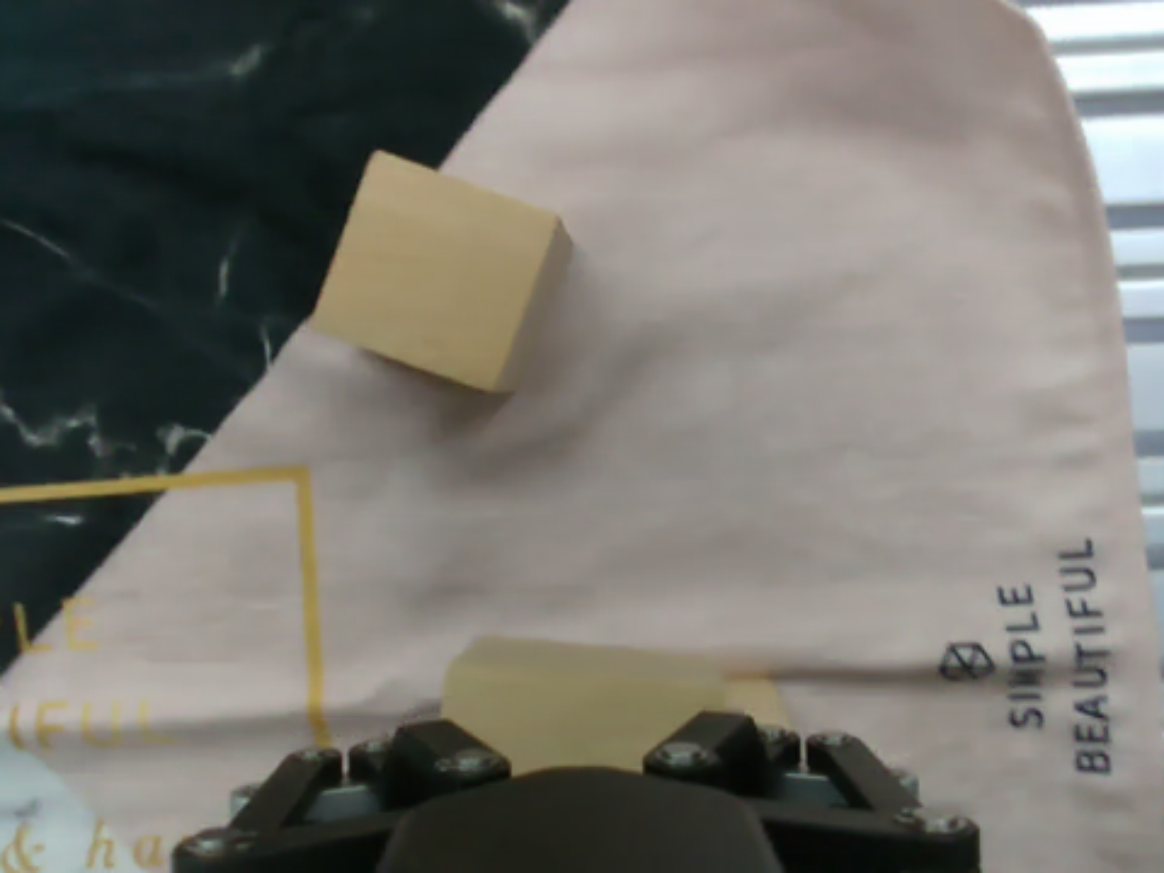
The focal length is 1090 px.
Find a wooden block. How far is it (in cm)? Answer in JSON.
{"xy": [452, 253], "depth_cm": 31.9}
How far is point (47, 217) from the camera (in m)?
0.365
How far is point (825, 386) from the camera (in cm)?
35.5
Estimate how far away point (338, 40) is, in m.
0.367
